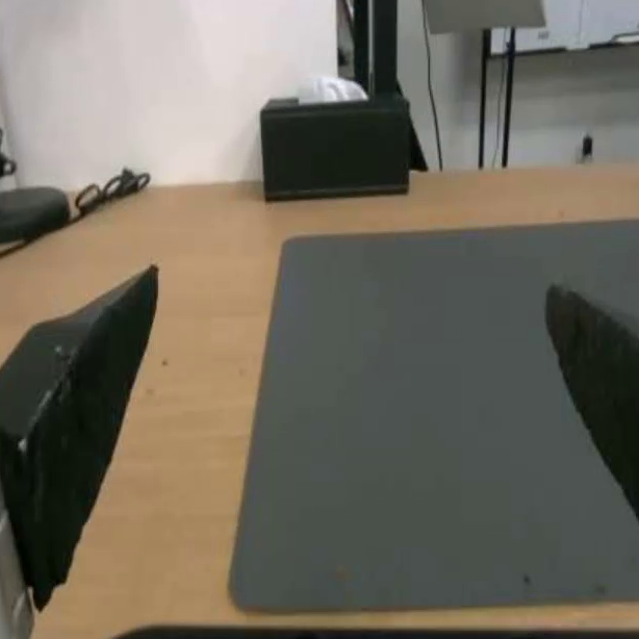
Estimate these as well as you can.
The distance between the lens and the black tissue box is 0.69 m.
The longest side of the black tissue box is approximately 0.20 m.
